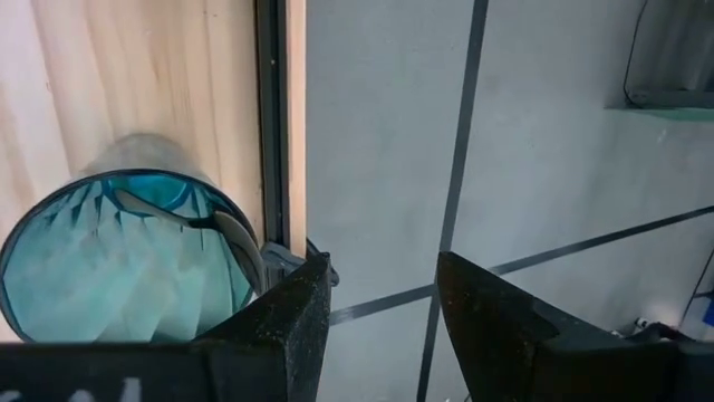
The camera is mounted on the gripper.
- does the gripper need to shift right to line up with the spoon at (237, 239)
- Nope
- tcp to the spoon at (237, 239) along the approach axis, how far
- Around 50 mm
